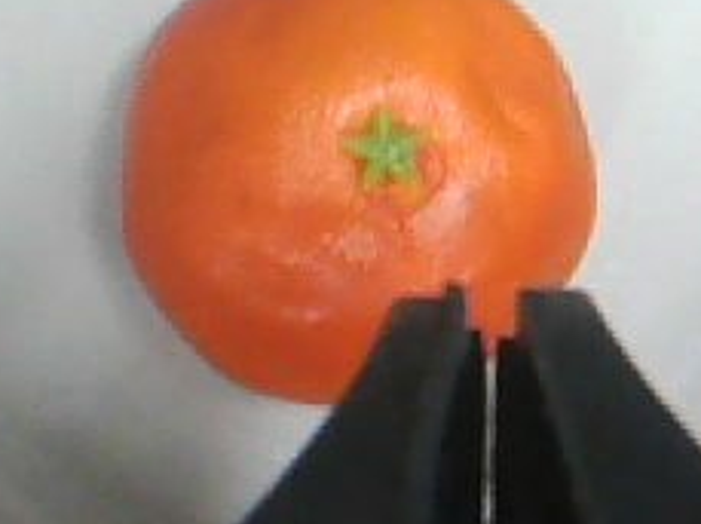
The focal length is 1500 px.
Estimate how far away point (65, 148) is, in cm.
25.2
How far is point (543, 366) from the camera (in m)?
0.11
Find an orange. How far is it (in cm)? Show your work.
Pixel: (356, 127)
Endpoints: (127, 238), (568, 80)
Size in the image = sqrt((568 - 127)^2 + (238 - 80)^2) = 468 px
Physical size: about 6.7 cm
Depth = focal length * physical size / size in the image = 1500 * 6.7 / 468 = 21.5 cm
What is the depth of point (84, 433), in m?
0.24
